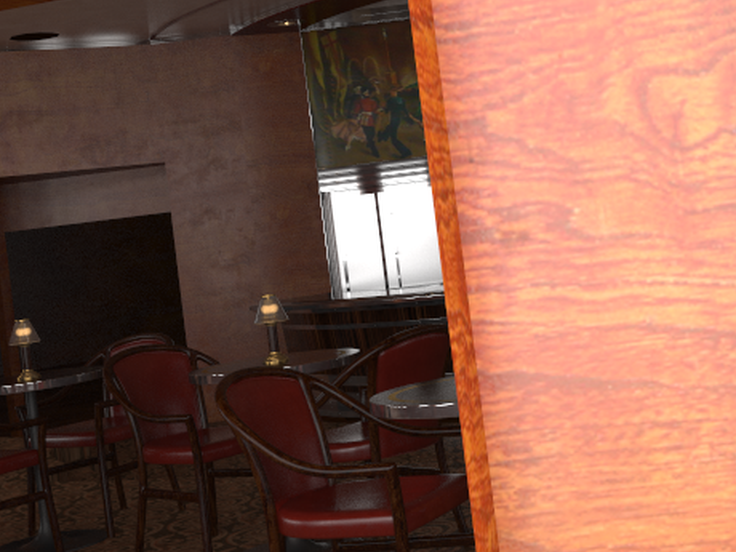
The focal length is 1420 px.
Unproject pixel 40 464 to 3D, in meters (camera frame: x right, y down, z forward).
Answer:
(-1.32, 0.76, 5.92)

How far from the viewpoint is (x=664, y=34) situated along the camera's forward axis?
1.61 m

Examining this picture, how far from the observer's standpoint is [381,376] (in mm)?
4816

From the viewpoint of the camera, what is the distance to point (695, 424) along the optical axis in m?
1.63

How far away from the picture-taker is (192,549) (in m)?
5.74

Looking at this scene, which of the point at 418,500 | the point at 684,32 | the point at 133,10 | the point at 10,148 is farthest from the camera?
the point at 10,148

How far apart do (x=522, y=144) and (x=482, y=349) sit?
246 mm

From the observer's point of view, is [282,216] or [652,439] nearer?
[652,439]

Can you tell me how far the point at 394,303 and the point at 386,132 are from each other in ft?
9.21

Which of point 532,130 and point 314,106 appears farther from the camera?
point 314,106

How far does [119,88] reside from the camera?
13.2 m

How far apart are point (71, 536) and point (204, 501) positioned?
1.24 metres

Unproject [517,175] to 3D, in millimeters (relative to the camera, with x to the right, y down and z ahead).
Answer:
(176, -118, 1654)

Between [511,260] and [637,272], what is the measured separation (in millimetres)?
148

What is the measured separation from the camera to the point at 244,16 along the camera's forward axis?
41.4ft

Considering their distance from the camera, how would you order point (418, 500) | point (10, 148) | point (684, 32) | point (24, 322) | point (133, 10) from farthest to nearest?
point (10, 148)
point (133, 10)
point (24, 322)
point (418, 500)
point (684, 32)

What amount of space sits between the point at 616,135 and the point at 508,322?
0.83 ft

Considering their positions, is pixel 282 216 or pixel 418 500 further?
pixel 282 216

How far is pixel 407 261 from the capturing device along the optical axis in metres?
13.8

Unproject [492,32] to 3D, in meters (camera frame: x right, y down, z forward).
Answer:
(0.15, -0.29, 1.65)

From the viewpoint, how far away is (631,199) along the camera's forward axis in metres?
1.63

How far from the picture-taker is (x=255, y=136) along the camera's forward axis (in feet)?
43.8

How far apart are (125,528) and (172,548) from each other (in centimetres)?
63
